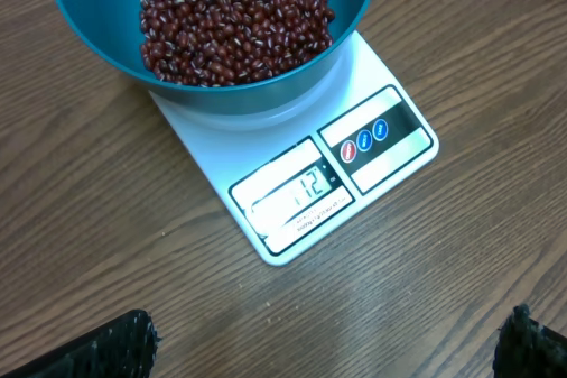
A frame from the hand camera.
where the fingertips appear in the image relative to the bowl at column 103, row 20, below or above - Below.
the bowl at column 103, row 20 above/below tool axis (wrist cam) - Up by 7.5 centimetres.
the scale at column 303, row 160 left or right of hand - Left.
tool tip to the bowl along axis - 15.6 centimetres.
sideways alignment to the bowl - Left by 12.9 centimetres.
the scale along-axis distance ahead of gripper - 16.7 centimetres.
